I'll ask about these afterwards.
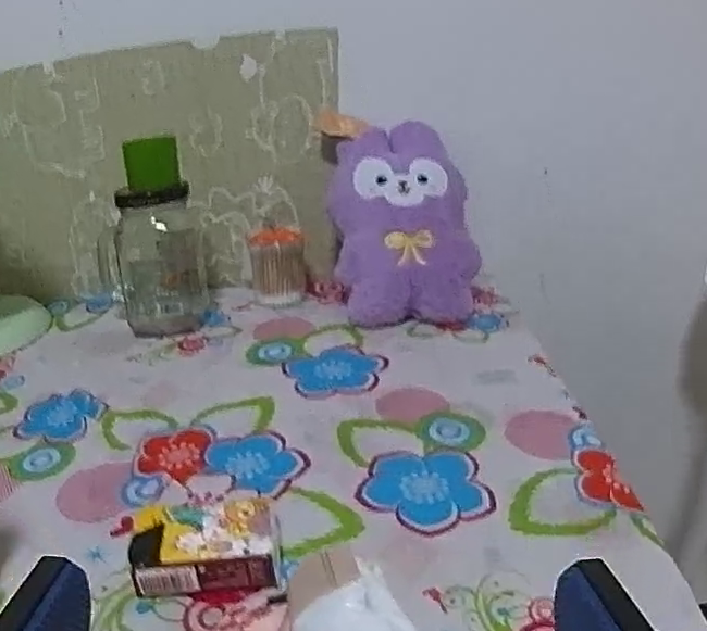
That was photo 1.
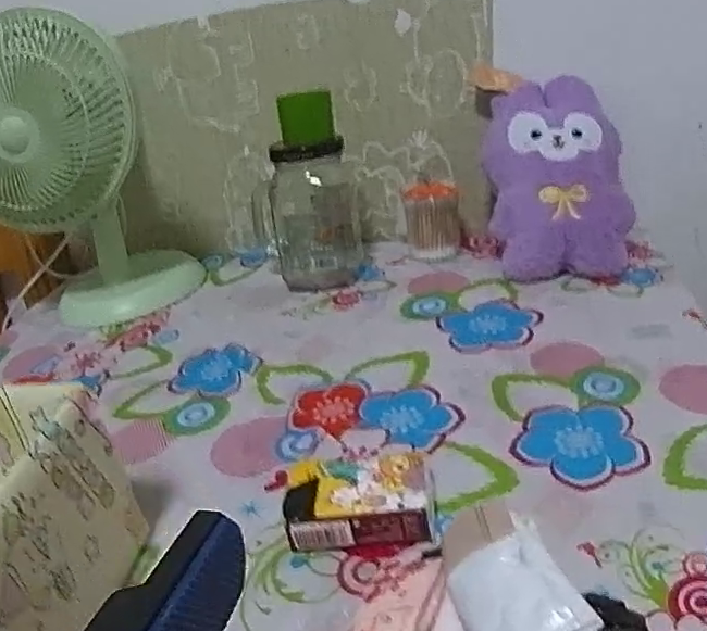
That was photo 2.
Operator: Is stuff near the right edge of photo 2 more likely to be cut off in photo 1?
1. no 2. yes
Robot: 1. no
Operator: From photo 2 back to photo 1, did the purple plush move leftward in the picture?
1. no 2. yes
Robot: 2. yes
